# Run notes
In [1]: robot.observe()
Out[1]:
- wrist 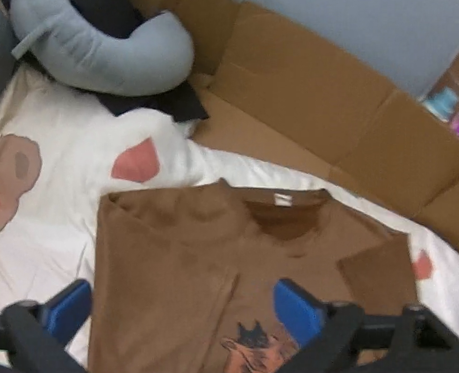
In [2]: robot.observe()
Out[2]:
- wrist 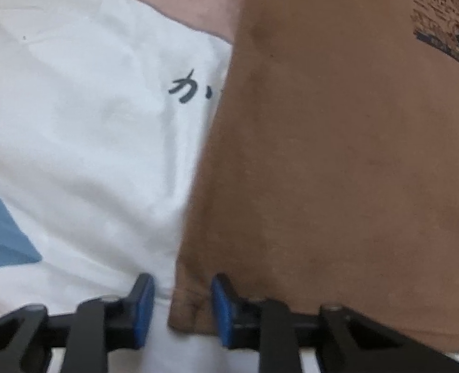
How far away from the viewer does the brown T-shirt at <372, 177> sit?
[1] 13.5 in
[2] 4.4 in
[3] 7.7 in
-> 3
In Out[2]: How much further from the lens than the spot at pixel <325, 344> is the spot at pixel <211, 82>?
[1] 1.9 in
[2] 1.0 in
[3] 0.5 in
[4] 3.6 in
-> 4
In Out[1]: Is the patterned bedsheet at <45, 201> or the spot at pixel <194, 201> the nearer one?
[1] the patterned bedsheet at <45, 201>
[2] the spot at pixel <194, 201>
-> 1
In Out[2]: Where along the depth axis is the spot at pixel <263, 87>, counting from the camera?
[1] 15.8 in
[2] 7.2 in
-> 2
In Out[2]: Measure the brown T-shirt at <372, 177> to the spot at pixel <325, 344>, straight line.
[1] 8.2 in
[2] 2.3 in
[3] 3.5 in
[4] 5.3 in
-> 4
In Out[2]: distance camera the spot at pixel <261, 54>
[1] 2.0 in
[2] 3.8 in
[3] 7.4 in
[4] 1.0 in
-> 3
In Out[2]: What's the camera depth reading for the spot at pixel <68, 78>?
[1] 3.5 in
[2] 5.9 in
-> 2
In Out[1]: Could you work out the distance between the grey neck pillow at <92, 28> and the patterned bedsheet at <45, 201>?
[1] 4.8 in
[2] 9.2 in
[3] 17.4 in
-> 2
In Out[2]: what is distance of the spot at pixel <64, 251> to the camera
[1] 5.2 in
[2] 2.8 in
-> 1
